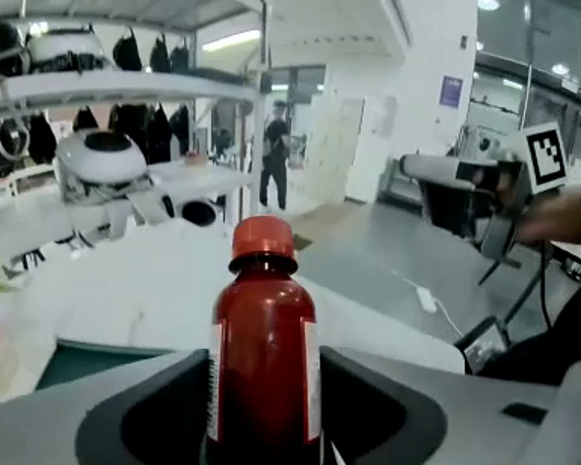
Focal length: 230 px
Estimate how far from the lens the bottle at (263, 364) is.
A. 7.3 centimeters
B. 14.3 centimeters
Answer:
A
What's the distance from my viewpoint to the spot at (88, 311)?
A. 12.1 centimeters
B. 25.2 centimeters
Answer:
B
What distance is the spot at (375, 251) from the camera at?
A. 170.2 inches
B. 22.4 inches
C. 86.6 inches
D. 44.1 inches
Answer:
C
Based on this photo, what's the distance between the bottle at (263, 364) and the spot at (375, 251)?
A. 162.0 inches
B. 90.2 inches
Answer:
B
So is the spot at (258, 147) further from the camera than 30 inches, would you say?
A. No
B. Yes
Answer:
B
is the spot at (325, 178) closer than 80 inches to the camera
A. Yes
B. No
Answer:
B
